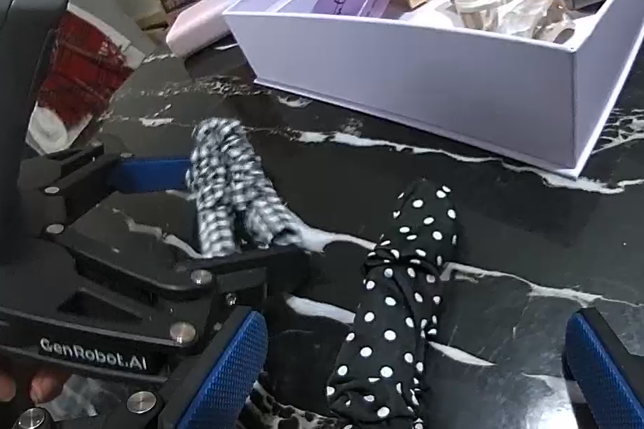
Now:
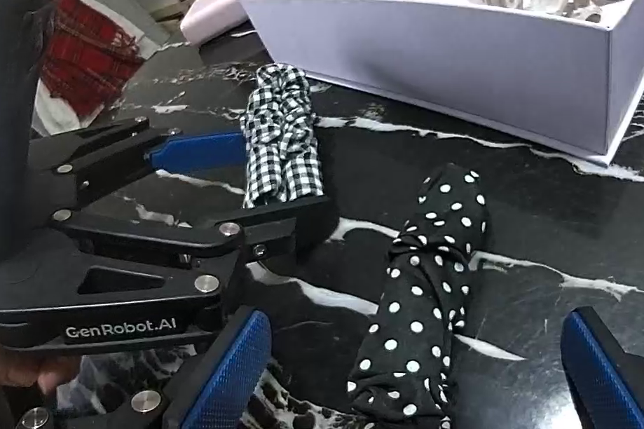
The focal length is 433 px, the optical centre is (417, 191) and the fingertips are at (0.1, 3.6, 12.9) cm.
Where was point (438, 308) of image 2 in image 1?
[410, 317]
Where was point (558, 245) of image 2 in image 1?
[527, 256]
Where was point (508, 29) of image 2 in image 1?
[479, 50]
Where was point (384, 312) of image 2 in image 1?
[360, 321]
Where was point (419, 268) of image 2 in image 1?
[392, 279]
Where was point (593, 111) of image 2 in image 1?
[560, 127]
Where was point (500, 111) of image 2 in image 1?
[473, 127]
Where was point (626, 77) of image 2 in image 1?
[594, 93]
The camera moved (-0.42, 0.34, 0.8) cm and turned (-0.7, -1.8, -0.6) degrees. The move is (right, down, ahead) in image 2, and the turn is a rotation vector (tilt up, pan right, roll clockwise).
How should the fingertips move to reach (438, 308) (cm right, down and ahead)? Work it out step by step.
Same point in image 1: (410, 317)
Lens distortion: small
Without the rotation = (410, 317) rotated by (0.7, 1.8, 0.6) degrees = (422, 311)
Disparity in x = 422 - 438 = -16 px
Pixels from centre = 422 - 417 = 5 px
Depth = (focal length * move right - pixels from centre * move ahead) / disparity = (433 * (-0.42) - 5 * 0.8) / (-16) = (-181.86 - 4) / (-16) = -185.86 / (-16) = 11.6 cm
Right of the camera = (x - centre x) * depth / focal length = (438 - 417) * 11.6 / 433 = 0.6 cm
Down from the camera = (y - centre y) * depth / focal length = (308 - 191) * 11.6 / 433 = 3.1 cm
From the fingertips = (right, down, depth) - fingertips = (0.6, 3.1, 11.6) - (0.1, 3.6, 12.9) = (0.5, -0.5, -1.3) cm
Between the fingers? yes
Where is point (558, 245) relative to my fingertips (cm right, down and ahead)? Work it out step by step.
Same point in image 1: (527, 256)
Lens distortion: too large to triangulate
Depth ~ 14.0 cm
Right of the camera ~ 4.8 cm
Down from the camera ~ 1.8 cm
From the fingertips = (right, down, depth) - fingertips = (4.8, 1.8, 14.0) - (0.1, 3.6, 12.9) = (4.7, -1.8, 1.1) cm
Between the fingers? maybe
